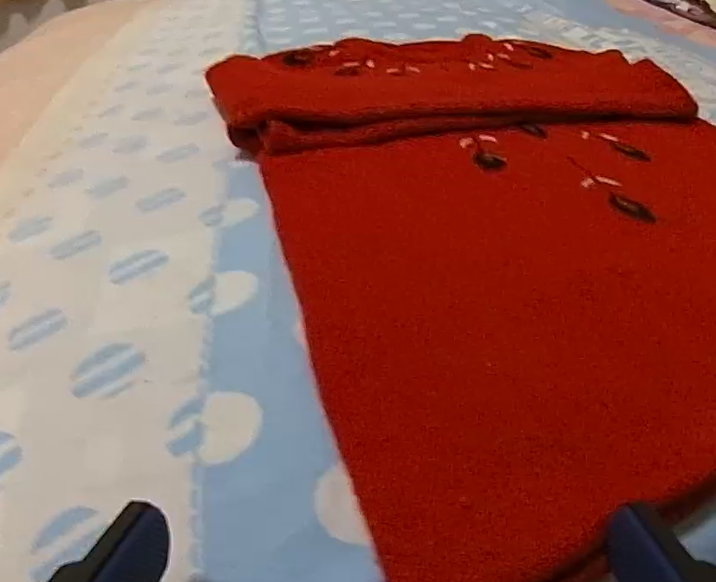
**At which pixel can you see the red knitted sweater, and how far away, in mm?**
537,301, 181 mm

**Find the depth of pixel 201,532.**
The camera is 127 mm from pixel 201,532.

